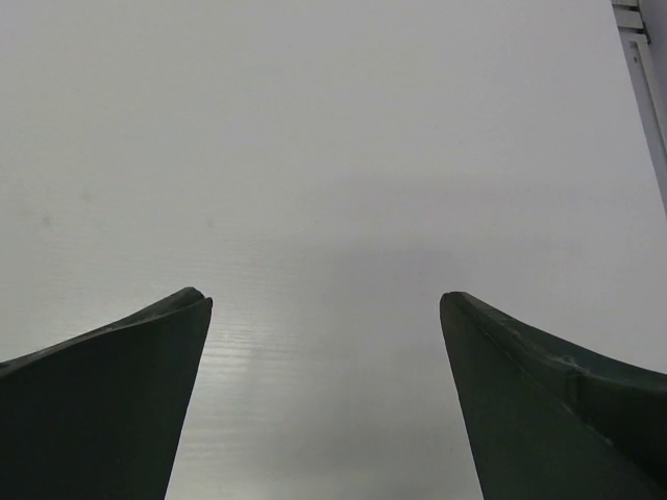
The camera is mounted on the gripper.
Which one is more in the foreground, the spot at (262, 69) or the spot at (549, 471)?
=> The spot at (549, 471)
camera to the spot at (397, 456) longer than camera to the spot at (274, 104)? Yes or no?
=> No
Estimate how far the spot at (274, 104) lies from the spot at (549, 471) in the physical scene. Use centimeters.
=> 30.7 cm
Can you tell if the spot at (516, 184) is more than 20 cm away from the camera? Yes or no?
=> Yes
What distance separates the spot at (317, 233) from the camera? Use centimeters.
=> 29.7 cm
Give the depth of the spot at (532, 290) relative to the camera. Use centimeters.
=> 30.2 cm
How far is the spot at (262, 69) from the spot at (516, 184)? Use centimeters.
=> 22.8 cm
